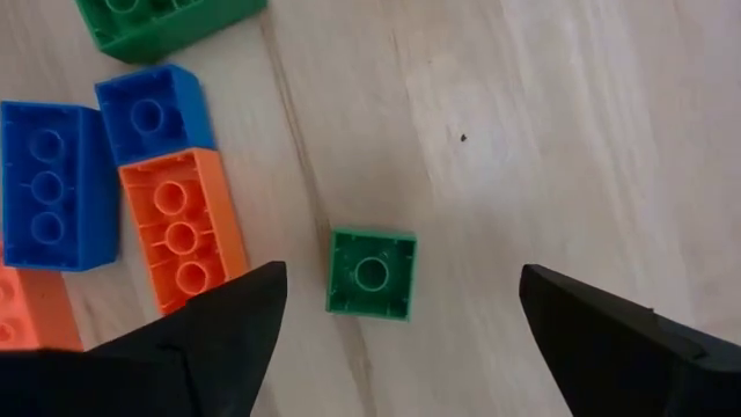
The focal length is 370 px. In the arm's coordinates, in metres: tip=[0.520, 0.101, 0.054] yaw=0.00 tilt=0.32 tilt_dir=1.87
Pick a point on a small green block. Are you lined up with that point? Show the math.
Small green block: at (371, 275)
Going straight down, the gripper lands at: (408, 253)
Gap right in the picture: about -0.014 m
Gap up in the picture: about -0.008 m
Picture right, in the arm's axes = (cos(yaw), sin(yaw)) = (cos(0.00), sin(0.00)) = (1.000, 0.000)
Picture up, in the arm's axes = (-sin(yaw), cos(yaw)) = (0.000, 1.000)
Move = gap right * picture right + gap up * picture up = -0.014 * (1.000, 0.000) + (-0.008) * (0.000, 1.000) = (-0.014, -0.008) m
Target = tip + move = (0.520, 0.101) + (-0.014, -0.008) = (0.506, 0.093) m
Distance to move = sqrt((-0.014)^2 + (-0.008)^2) = 0.016 m
Lined up (within 0.02 m)? 0.016 < 0.02, so yes
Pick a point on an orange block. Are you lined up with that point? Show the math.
Orange block: at (183, 236)
Going straight down, the gripper lands at: (408, 253)
Gap right in the picture: about -0.088 m
Gap up in the picture: about 0.006 m
Picture right, in the arm's axes = (cos(yaw), sin(yaw)) = (cos(0.00), sin(0.00)) = (1.000, 0.000)
Picture up, in the arm's axes = (-sin(yaw), cos(yaw)) = (0.000, 1.000)
Move = gap right * picture right + gap up * picture up = -0.088 * (1.000, 0.000) + 0.006 * (0.000, 1.000) = (-0.088, 0.006) m
Target = tip + move = (0.520, 0.101) + (-0.088, 0.006) = (0.432, 0.107) m
Distance to move = sqrt((-0.088)^2 + 0.006^2) = 0.088 m
Lined up (within 0.02 m)? 0.088 >= 0.02, so no
